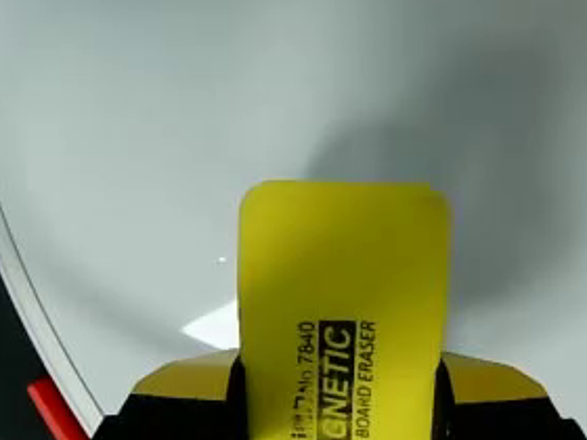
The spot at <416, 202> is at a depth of 4 inches.
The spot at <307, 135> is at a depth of 6 inches.
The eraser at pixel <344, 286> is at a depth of 4 inches.
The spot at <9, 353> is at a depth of 7 inches.
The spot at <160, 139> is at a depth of 6 inches.
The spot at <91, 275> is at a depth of 7 inches.
